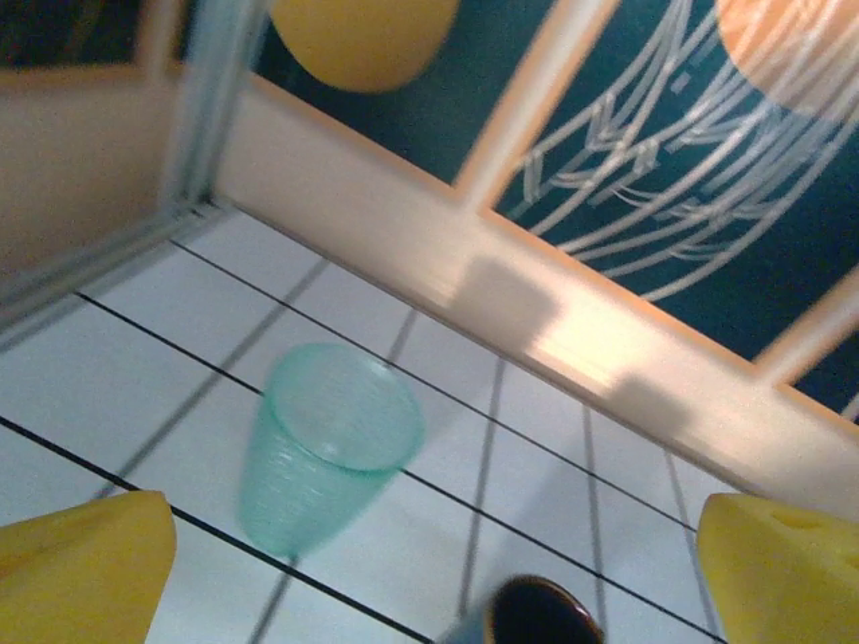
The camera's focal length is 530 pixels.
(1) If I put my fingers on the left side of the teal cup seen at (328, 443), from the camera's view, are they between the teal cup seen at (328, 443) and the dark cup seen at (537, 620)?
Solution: no
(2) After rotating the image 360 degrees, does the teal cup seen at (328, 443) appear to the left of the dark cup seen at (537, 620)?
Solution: yes
